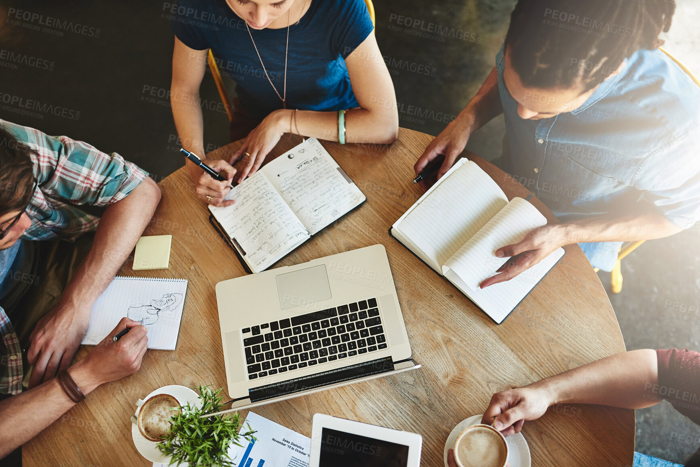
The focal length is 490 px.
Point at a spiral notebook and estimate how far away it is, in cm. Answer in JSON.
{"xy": [139, 308], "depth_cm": 97.3}
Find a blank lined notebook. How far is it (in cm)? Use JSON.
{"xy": [472, 236], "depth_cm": 95.5}
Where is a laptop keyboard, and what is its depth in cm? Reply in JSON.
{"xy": [314, 339], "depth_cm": 93.0}
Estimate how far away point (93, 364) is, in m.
0.899
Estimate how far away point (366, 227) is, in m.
1.023
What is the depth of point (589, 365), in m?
0.894
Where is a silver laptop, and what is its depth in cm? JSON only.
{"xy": [311, 328], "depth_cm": 93.5}
